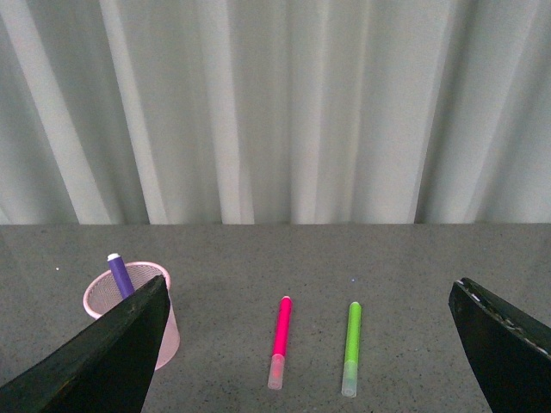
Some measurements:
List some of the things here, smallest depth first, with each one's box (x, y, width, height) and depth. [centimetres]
purple marker: [108, 253, 27, 46]; 33.0 cm
green marker: [342, 302, 20, 96]; 37.0 cm
pink marker: [268, 296, 25, 94]; 37.3 cm
pink cup: [84, 262, 96, 108]; 38.6 cm
gray curtain: [0, 0, 551, 224]; 61.2 cm

